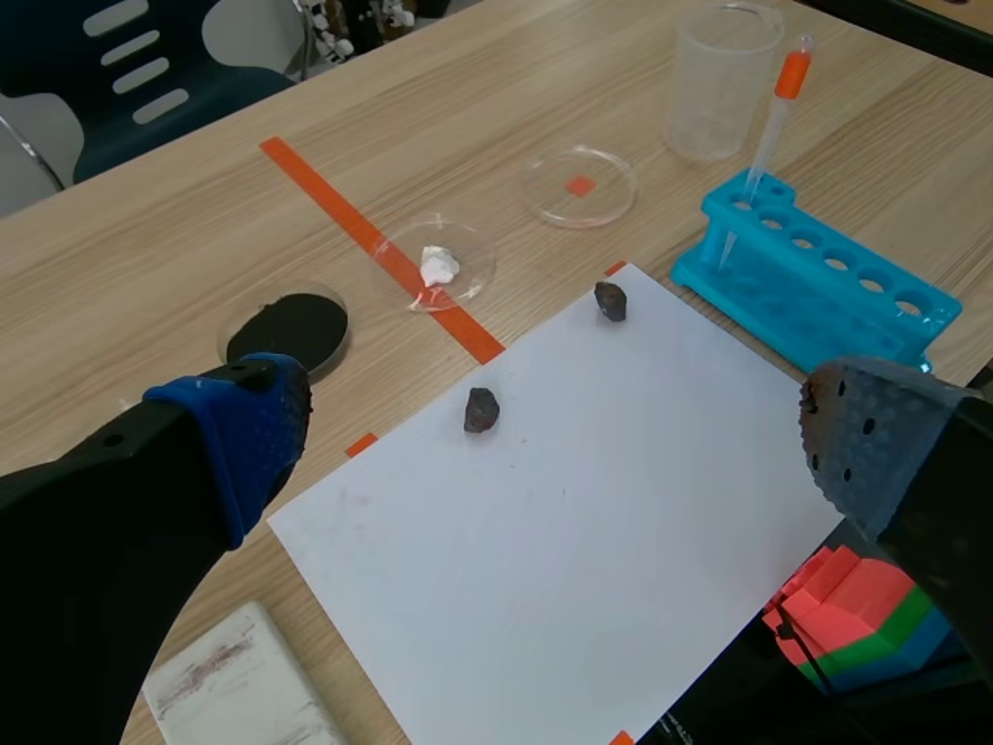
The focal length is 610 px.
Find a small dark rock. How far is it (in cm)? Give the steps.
Location: (481, 407)
Opposite edges: (481, 388), (481, 432)
Span in the image = 432 - 388 = 44 px
Physical span: about 2.6 cm
Distance = focal length * physical span / span in the image = 610 * 2.6 / 44 = 36.0 cm
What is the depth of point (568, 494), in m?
0.34
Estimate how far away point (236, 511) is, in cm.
9.6
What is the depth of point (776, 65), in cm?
57.3
